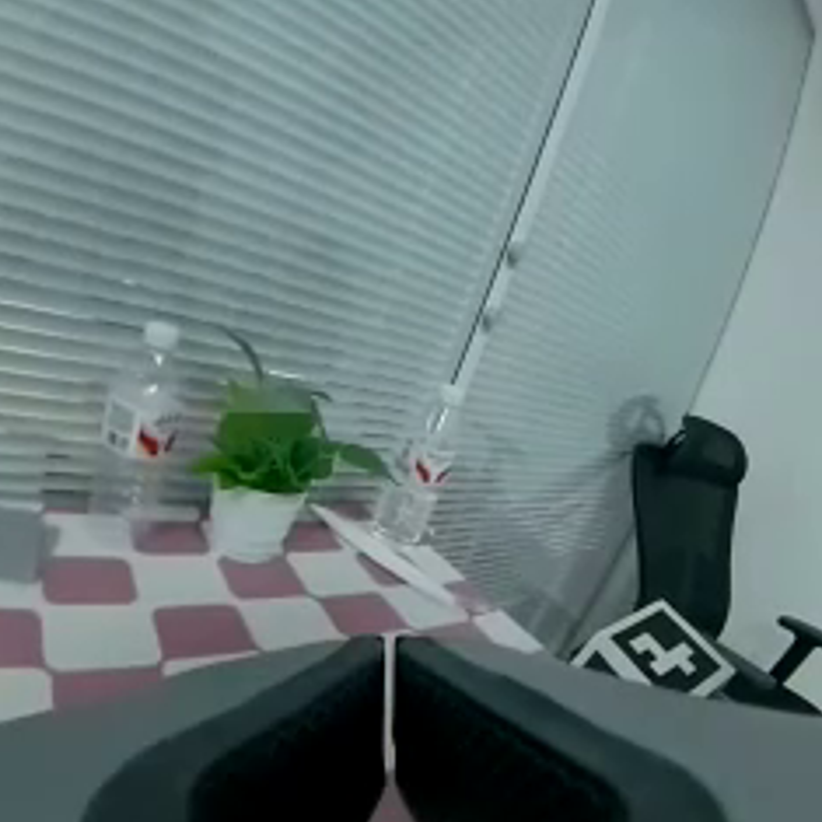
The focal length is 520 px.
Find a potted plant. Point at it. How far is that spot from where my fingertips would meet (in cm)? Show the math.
Where the fingertips would meet: pixel (418, 621), depth: about 11.0 cm
Potted plant: pixel (278, 452), depth: about 51.2 cm
Forward = object depth - fingertip depth = 51.2 - 11.0 = 40.2 cm
Right of the fingertips: about -11.1 cm
Down from the fingertips: about 1.9 cm
Straight-line distance = sqrt(forward^2 + right^2 + down^2) = sqrt(40.2^2 + (-11.1)^2 + 1.9^2) = 41.7 cm
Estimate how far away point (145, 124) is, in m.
0.461
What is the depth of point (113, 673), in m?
0.345
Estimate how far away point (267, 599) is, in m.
0.501
